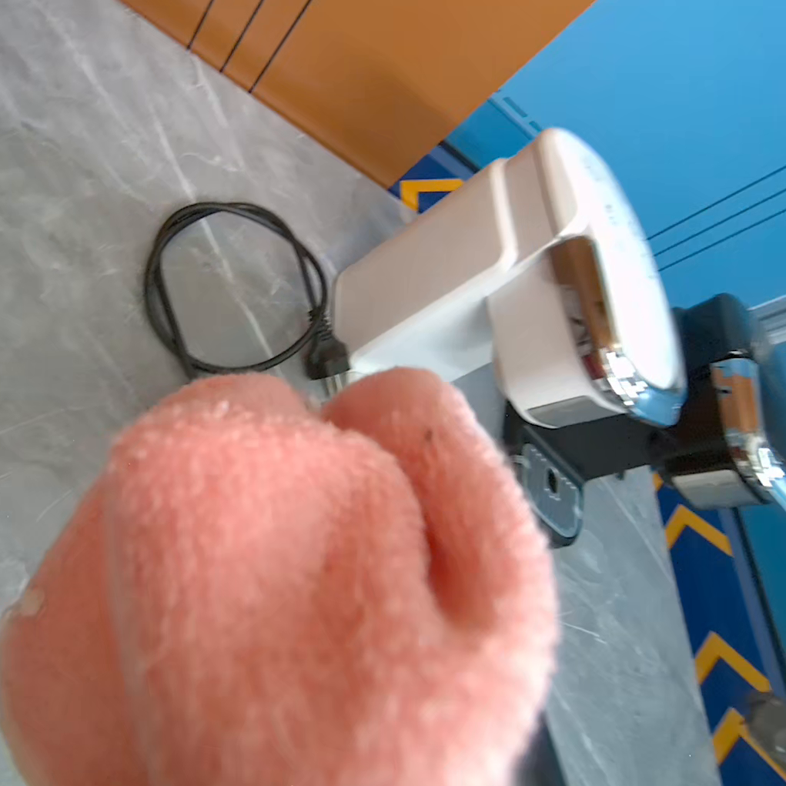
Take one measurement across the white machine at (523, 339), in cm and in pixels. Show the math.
Physical span ≈ 18.1 cm
Endpoints: (440, 203), (573, 422)
Span in pixels = √((573 − 440)² + (422 − 203)²) = 256 px
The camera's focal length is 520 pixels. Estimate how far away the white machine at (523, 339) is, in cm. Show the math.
Depth = focal length × physical span / span in pixels = 520 × 18.1 / 256 = 36.8 cm
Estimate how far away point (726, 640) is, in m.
0.71
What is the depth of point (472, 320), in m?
0.40
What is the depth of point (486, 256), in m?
0.36
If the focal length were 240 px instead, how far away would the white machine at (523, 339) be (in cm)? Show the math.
Depth = focal length × physical span / span in pixels = 240 × 18.1 / 256 = 17.0 cm
